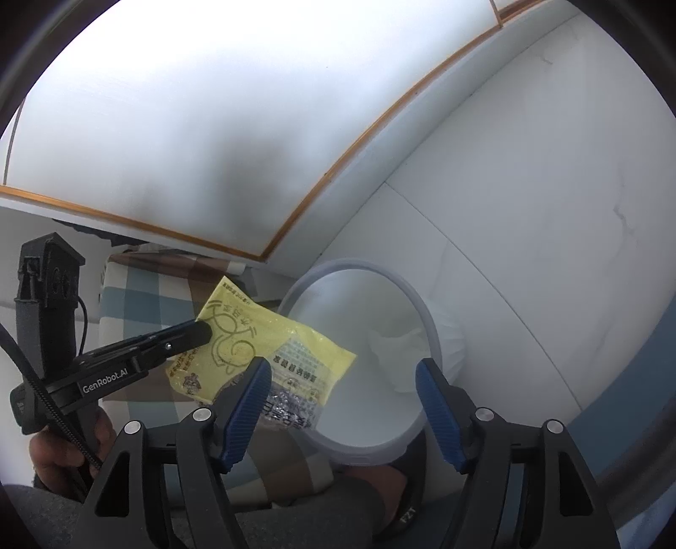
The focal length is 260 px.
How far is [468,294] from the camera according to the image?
1.291 ft

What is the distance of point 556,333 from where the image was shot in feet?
0.957

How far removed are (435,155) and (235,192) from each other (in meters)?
0.391

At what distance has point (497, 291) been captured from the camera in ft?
1.194

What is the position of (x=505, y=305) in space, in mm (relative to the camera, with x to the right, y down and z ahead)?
(252, 18, 353)

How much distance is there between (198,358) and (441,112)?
592 mm

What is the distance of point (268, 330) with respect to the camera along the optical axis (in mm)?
193

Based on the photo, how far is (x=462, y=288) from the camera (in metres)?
0.400

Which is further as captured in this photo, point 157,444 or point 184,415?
point 184,415

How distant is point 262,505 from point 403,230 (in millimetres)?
499

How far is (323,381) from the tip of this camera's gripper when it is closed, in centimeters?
7.1

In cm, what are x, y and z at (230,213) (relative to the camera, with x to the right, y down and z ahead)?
(-19.3, -13.6, 40.1)

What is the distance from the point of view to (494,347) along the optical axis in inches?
13.92

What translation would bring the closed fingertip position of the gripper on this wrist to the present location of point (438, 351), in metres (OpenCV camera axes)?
(0.070, 0.007, 0.056)

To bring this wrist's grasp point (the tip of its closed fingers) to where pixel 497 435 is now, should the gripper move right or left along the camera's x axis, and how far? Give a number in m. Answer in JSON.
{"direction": "right", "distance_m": 0.045}

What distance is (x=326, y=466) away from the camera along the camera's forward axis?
0.284 meters

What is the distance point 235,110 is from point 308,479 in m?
0.490

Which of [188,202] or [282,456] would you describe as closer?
[282,456]

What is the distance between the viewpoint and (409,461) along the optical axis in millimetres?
342

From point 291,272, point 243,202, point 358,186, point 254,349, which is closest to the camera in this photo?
point 254,349

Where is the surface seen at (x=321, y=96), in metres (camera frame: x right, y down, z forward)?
(-0.034, -0.298, 0.312)

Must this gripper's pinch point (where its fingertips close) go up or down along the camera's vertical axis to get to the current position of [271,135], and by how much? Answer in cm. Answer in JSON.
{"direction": "up", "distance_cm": 27.3}

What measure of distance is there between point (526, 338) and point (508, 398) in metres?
0.098

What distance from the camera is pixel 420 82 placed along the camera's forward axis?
13.81 inches

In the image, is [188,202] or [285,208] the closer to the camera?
[188,202]

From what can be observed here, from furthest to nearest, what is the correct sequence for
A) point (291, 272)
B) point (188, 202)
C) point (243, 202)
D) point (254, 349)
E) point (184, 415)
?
point (291, 272)
point (243, 202)
point (188, 202)
point (184, 415)
point (254, 349)
